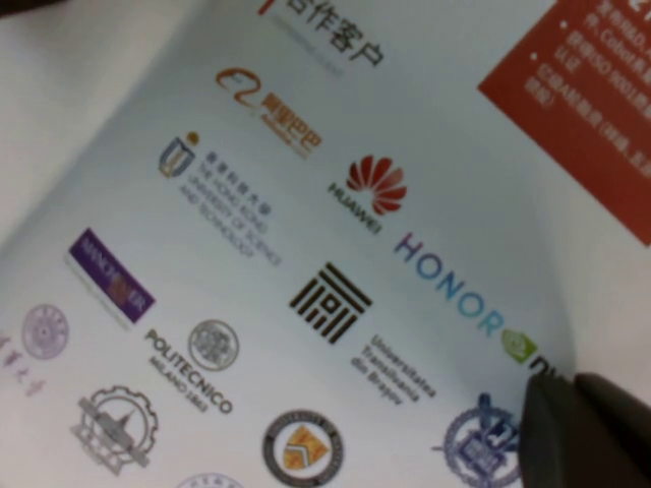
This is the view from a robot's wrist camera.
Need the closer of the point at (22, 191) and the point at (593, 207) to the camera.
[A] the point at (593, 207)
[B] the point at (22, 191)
[A] the point at (593, 207)
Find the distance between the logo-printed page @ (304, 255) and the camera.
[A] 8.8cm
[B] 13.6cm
[B] 13.6cm
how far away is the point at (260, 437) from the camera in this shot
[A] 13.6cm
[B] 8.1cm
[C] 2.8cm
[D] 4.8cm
[A] 13.6cm
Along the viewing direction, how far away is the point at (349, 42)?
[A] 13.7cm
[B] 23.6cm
[A] 13.7cm
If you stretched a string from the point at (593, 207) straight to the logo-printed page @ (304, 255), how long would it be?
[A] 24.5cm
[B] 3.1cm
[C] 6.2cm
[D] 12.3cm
[C] 6.2cm
